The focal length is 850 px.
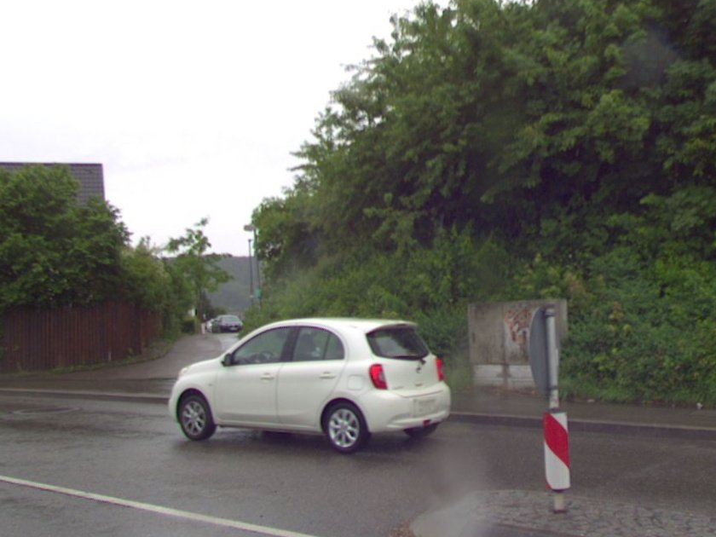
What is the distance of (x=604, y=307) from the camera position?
14.4 m

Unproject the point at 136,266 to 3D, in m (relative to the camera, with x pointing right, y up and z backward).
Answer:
(-6.49, 0.05, -25.82)

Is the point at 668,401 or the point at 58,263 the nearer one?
the point at 668,401

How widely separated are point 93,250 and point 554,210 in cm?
1225

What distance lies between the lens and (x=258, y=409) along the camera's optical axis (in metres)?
10.3

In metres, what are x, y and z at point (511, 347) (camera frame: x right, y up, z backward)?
(2.78, -1.37, -15.04)

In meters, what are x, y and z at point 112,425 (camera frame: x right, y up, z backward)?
(-3.64, -2.29, -12.91)

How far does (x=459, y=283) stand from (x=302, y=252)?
15.6 metres

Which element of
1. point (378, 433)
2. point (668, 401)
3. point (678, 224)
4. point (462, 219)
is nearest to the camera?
point (378, 433)

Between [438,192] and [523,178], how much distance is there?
2385 mm

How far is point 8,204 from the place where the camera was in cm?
2282

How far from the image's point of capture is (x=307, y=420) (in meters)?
9.78

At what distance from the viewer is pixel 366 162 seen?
20216 millimetres

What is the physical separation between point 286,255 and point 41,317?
34.4 ft

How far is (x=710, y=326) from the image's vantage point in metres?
13.3

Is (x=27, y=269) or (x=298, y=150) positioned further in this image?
(x=298, y=150)

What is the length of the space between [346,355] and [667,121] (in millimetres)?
9002

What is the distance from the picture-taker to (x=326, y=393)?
31.6ft

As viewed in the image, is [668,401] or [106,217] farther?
[106,217]

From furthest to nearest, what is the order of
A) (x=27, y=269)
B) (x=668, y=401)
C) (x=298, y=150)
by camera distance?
(x=298, y=150), (x=27, y=269), (x=668, y=401)

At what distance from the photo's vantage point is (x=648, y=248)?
15.8 meters

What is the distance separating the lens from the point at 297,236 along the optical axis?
104 feet

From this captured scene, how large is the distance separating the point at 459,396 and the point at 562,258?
8560 millimetres
